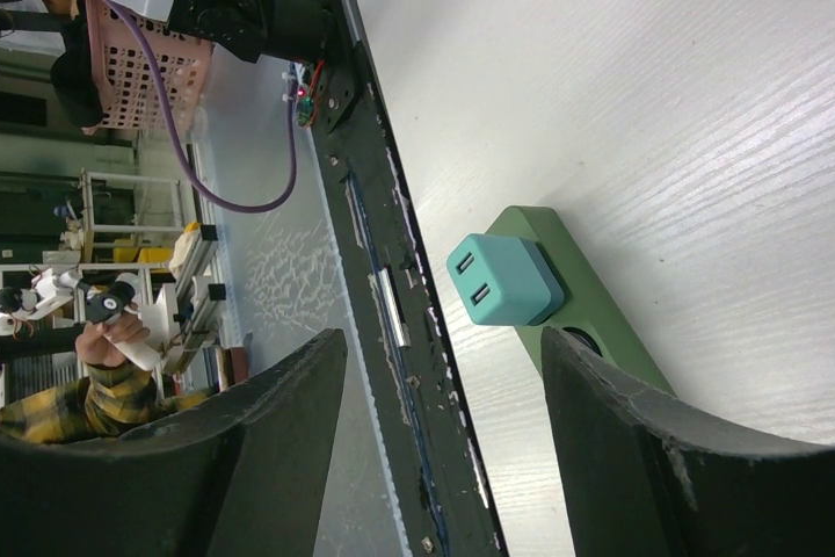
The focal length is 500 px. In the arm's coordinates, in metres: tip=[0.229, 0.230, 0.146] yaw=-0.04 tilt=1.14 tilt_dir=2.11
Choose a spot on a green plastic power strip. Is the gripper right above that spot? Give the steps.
Green plastic power strip: at (590, 318)
Going straight down, the gripper lands at: (667, 310)
Error right in the picture ~ -0.025 m
Error up in the picture ~ -0.004 m
Picture right, in the arm's axes = (cos(yaw), sin(yaw)) = (cos(-0.04), sin(-0.04)) = (0.999, -0.040)
Picture up, in the arm's axes = (-sin(yaw), cos(yaw)) = (0.040, 0.999)
Move = error right * picture right + error up * picture up = -0.025 * (0.999, -0.040) + (-0.004) * (0.040, 0.999) = (-0.025, -0.003) m
Goal = tip + move = (0.229, 0.230) + (-0.025, -0.003) = (0.204, 0.227) m
Distance to move = sqrt((-0.025)**2 + (-0.003)**2) = 0.025 m
Lined up (within 0.02 m)? 0.025 >= 0.02, so no
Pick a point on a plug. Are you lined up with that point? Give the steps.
Plug: at (505, 281)
Going straight down, the gripper lands at: (667, 310)
Error right in the picture ~ -0.041 m
Error up in the picture ~ 0.014 m
Picture right, in the arm's axes = (cos(yaw), sin(yaw)) = (cos(-0.04), sin(-0.04)) = (0.999, -0.040)
Picture up, in the arm's axes = (-sin(yaw), cos(yaw)) = (0.040, 0.999)
Move = error right * picture right + error up * picture up = -0.041 * (0.999, -0.040) + 0.014 * (0.040, 0.999) = (-0.040, 0.016) m
Goal = tip + move = (0.229, 0.230) + (-0.040, 0.016) = (0.189, 0.246) m
Distance to move = sqrt((-0.040)**2 + 0.016**2) = 0.043 m
Lined up (within 0.02 m)? 0.043 >= 0.02, so no
